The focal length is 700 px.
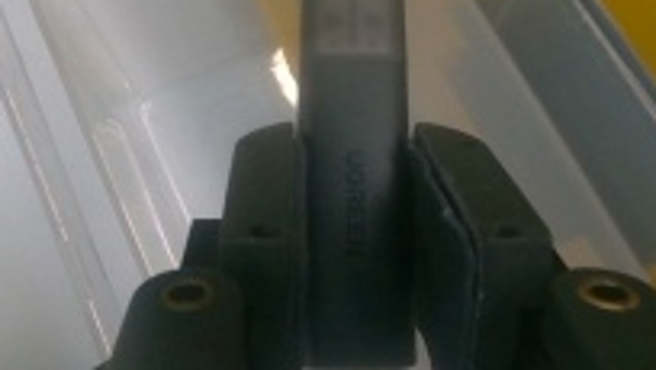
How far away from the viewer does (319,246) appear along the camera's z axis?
103 millimetres

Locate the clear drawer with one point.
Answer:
[143,75]

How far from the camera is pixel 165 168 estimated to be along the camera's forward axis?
1.013 ft

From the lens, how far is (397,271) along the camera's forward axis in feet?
0.332

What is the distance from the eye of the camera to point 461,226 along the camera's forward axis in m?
0.081

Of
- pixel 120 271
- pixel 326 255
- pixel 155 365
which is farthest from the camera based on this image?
pixel 120 271

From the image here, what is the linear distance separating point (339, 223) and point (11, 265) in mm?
236

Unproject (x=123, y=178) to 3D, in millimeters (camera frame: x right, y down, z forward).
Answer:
(-90, -3, 303)

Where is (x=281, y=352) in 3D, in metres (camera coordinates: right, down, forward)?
(-0.005, 0.018, 0.078)

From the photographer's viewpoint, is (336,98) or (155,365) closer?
(155,365)

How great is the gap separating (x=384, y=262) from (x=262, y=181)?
2.4 centimetres

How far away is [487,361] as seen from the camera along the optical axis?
0.078 m

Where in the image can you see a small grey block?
[352, 152]

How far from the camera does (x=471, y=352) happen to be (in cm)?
7.8

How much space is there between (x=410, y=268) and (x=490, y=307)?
2.6 cm

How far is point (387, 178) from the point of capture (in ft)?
0.350

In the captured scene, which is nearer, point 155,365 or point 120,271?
point 155,365

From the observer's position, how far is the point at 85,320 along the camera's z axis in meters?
0.290

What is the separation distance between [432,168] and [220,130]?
0.230 meters
